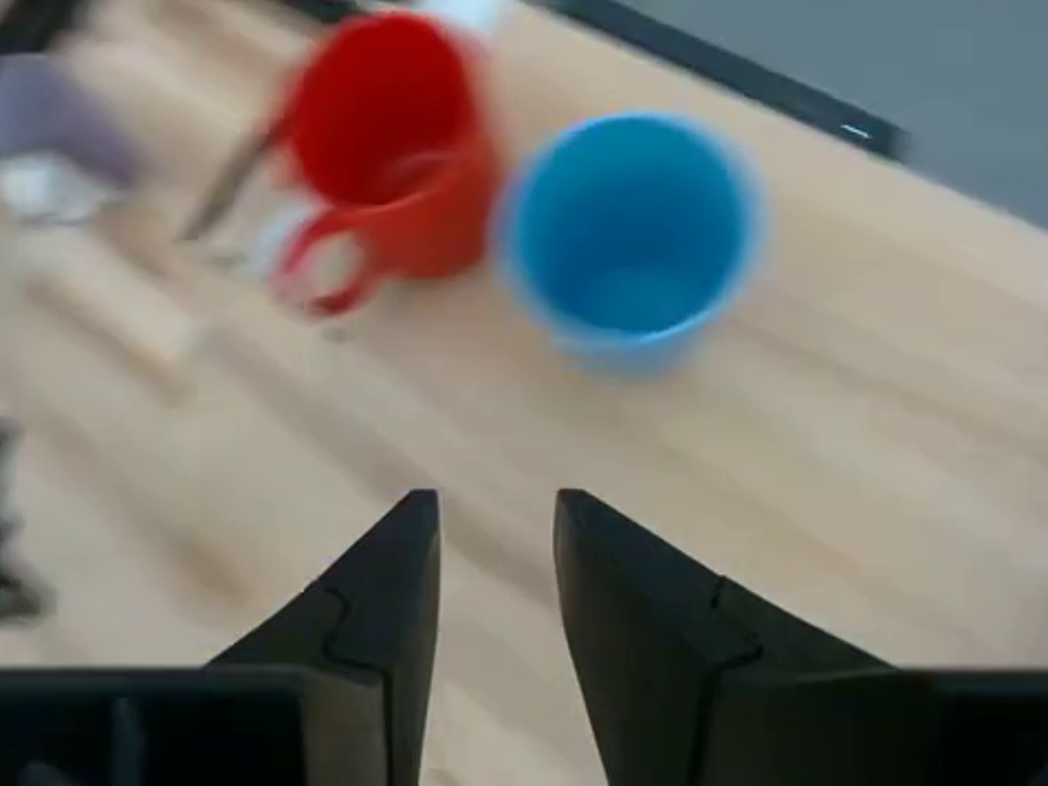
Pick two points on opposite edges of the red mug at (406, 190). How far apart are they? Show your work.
Physical span ≈ 10.7 cm
Edges: (286, 103), (486, 247)
Span in pixels = √((486 - 286)² + (247 - 103)²) = 246 px
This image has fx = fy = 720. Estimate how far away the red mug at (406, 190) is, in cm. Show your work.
Depth = focal length × physical span / span in pixels = 720 × 10.7 / 246 = 31.3 cm
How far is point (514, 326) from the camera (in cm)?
34.1
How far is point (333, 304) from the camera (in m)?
0.342
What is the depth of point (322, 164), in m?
0.315
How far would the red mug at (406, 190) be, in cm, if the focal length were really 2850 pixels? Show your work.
Depth = focal length × physical span / span in pixels = 2850 × 10.7 / 246 = 124.0 cm
